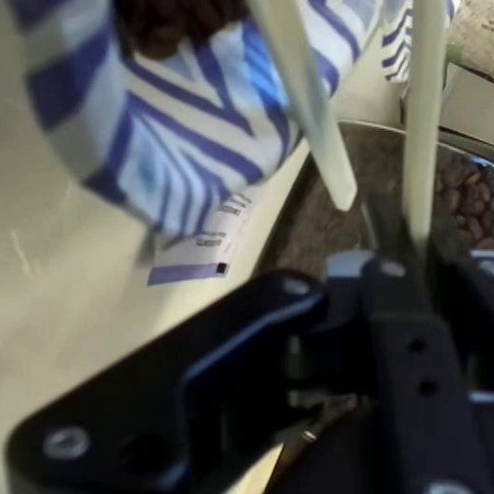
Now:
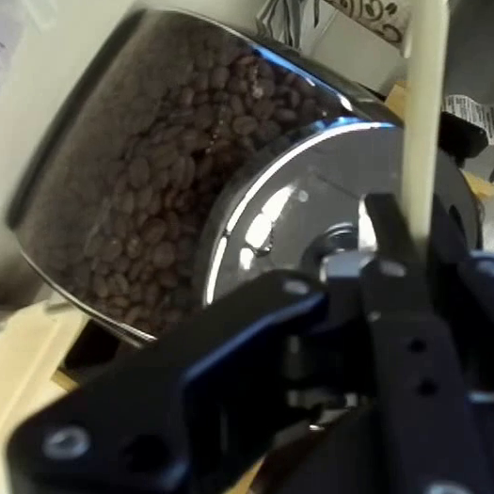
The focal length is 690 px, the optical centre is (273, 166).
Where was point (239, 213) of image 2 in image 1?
out of view
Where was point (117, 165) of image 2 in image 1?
hidden
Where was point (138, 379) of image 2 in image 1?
on the gripper
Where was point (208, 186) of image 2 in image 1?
hidden
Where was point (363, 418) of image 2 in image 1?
on the gripper
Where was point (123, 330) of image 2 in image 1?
hidden
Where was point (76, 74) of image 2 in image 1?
[283, 201]
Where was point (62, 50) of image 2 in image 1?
[276, 183]
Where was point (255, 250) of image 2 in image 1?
out of view
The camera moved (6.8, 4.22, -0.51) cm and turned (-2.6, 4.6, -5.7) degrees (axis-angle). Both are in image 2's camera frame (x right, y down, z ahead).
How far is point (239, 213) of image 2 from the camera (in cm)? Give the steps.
Same point in image 1: out of view, so can't triangulate
Estimated depth ≈ 25.0 cm
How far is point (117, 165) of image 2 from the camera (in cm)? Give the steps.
Same point in image 1: hidden, so can't triangulate
Estimated depth ≈ 27.8 cm
